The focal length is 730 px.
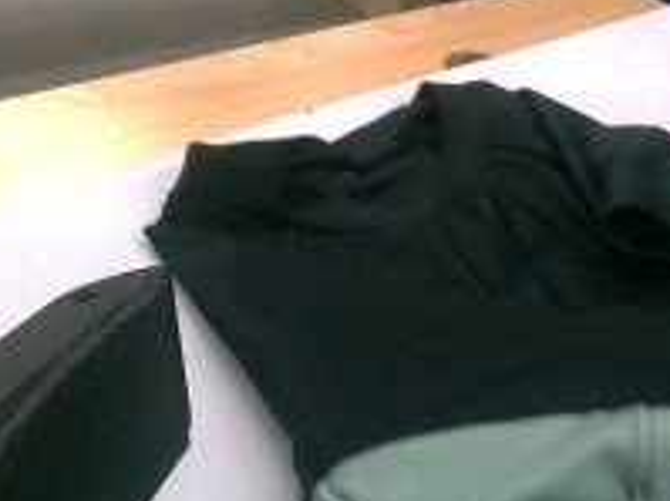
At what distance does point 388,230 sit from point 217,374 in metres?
0.088

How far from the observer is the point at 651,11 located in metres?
0.573

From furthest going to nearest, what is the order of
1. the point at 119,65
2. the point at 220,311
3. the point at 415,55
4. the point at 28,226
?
the point at 119,65, the point at 415,55, the point at 28,226, the point at 220,311

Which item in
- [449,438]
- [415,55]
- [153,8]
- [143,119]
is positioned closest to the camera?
[449,438]

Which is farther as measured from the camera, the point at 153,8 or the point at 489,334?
the point at 153,8

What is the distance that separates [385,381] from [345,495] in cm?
4.0

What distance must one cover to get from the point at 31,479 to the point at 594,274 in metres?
0.247

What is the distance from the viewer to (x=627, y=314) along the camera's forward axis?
0.230 meters

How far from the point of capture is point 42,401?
0.225 feet

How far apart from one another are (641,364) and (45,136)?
11.42 inches

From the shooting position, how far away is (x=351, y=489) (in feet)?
0.578

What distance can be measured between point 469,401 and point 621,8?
0.488 meters

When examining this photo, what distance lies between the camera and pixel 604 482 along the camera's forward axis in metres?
0.150

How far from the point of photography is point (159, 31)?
188.8 cm

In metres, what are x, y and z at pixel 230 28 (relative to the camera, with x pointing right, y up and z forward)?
(-0.253, 0.561, 1.943)

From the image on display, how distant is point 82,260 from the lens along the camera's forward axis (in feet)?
0.914

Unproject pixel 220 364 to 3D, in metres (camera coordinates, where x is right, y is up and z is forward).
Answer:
(-0.036, -0.037, 0.246)

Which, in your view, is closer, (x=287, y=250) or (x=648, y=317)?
(x=648, y=317)

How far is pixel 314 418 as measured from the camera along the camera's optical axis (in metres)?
0.205

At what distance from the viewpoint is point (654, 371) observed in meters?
0.201

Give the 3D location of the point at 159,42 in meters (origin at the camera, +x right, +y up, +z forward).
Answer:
(-0.403, 0.494, 1.852)

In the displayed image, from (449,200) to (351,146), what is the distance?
0.059 meters
